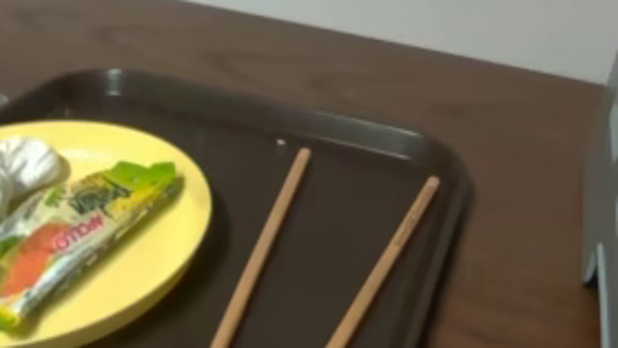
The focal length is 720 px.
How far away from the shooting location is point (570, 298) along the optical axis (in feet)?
1.183

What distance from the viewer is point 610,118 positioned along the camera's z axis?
15.62 inches

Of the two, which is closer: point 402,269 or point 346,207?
point 402,269

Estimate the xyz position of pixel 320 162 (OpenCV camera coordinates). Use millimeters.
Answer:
(8, -7, 450)

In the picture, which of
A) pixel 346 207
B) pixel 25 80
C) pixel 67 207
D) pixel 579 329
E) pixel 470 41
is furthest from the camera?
pixel 470 41

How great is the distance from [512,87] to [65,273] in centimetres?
37.2

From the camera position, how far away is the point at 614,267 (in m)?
0.303

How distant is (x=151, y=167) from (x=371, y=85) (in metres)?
0.209

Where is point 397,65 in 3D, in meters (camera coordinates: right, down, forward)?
(0.074, -0.089, 0.585)

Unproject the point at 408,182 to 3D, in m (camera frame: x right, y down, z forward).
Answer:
(0.061, 0.005, 0.433)

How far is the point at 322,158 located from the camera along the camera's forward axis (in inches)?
17.83

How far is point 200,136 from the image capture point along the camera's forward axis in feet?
1.551

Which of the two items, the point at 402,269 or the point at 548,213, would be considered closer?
the point at 402,269

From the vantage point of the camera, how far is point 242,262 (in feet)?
1.215

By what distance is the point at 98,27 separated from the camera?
2.050ft

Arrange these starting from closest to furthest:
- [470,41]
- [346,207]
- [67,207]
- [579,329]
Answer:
[579,329] → [67,207] → [346,207] → [470,41]

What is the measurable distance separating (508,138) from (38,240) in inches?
12.13

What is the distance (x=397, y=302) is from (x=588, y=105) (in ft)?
0.929

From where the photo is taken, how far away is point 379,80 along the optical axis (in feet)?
1.837

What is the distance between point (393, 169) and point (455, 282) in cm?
10.0

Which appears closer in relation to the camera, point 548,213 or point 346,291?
point 346,291

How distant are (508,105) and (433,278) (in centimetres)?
22.5

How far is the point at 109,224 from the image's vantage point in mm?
367
